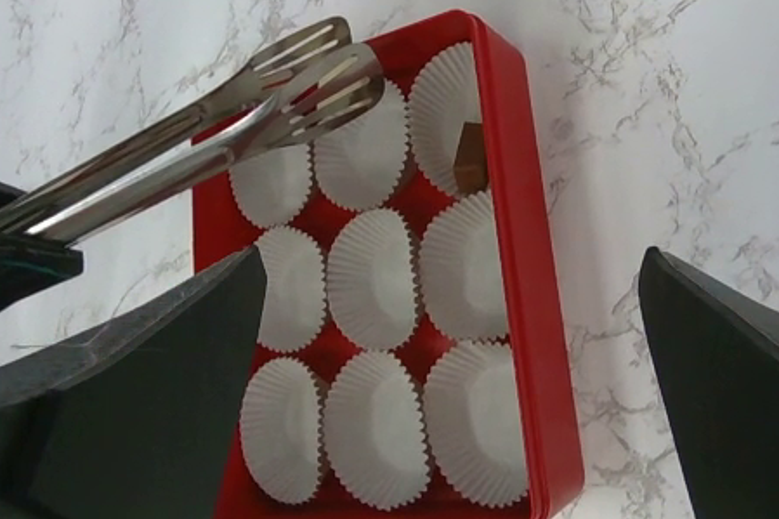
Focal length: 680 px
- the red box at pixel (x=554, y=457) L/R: right
